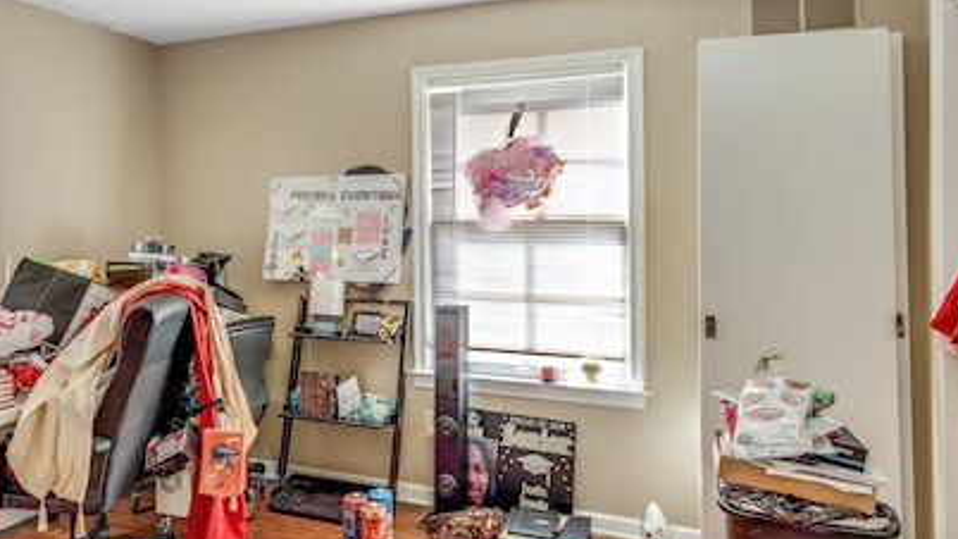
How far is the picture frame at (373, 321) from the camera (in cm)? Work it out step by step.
Endpoints: (349, 315), (403, 325)
Real size: about 27.5 cm
Size in the image = sqrt((403 - 349)^2 + (325 - 315)^2) = 55 px
Focal length: about 710 px
Depth = focal length * real size / size in the image = 710 * 27.5 / 55 = 355.0 cm
